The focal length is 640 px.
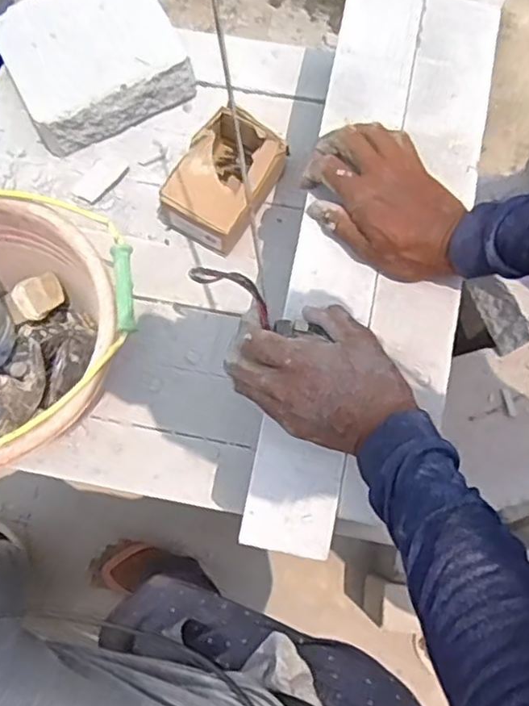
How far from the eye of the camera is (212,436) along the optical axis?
28.96 inches

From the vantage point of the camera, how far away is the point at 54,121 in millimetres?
739

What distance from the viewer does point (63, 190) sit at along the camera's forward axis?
79.2 cm

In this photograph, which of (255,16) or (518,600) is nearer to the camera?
(518,600)

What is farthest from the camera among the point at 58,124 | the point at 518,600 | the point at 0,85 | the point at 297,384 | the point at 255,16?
the point at 255,16

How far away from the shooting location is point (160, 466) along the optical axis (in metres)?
0.725

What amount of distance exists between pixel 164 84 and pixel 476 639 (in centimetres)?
68.4

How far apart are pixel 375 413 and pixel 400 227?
164mm

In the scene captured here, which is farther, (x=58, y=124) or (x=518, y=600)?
(x=58, y=124)

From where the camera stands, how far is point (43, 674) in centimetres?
48.2

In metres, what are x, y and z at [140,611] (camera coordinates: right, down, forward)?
(-0.131, 0.272, 0.677)

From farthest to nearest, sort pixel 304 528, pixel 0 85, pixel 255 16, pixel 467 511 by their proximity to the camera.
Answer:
pixel 255 16, pixel 0 85, pixel 304 528, pixel 467 511

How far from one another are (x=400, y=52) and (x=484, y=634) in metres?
0.517

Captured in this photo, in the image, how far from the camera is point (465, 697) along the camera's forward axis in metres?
0.313

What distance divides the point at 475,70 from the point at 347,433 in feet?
1.242

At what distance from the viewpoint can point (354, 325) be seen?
49.2cm

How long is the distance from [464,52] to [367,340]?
0.323m

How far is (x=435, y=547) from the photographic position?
382 mm

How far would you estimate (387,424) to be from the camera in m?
0.456

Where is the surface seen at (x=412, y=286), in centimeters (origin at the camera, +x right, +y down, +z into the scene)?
(12.9, -5.8, 56.5)

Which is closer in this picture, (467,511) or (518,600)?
(518,600)

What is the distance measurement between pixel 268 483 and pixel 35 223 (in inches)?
12.74

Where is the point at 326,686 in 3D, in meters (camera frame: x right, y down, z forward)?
(0.045, 0.245, 0.475)
